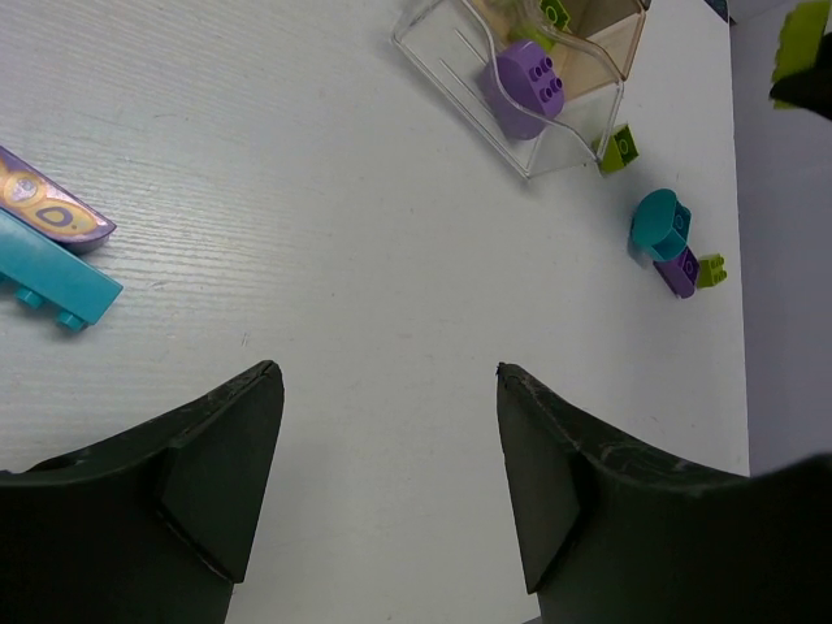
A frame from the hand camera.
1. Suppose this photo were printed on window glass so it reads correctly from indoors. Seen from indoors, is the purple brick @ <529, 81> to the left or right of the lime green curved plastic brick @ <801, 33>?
Left
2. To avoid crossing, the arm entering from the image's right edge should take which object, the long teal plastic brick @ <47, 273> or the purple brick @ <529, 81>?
The purple brick
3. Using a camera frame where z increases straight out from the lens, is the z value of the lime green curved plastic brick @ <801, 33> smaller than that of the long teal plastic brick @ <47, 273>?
No
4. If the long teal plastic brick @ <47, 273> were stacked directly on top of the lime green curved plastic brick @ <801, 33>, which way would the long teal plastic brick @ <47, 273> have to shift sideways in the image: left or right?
Right
